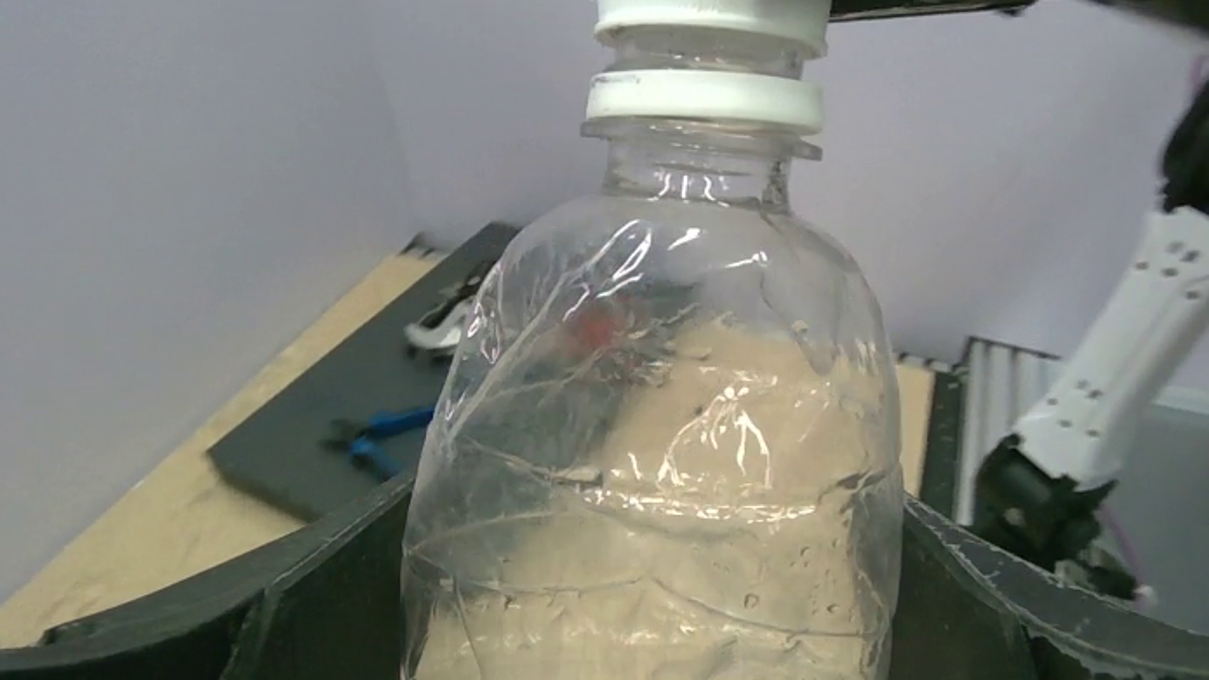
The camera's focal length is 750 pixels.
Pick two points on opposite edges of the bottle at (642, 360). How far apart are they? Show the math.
Physical size ≈ 6.3 cm
Endpoints: (458, 353), (893, 371)
Apparent size = √((893 - 458)² + (371 - 353)²) = 435 px
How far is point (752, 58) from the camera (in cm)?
9.5
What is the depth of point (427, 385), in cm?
74.0
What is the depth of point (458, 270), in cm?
88.0
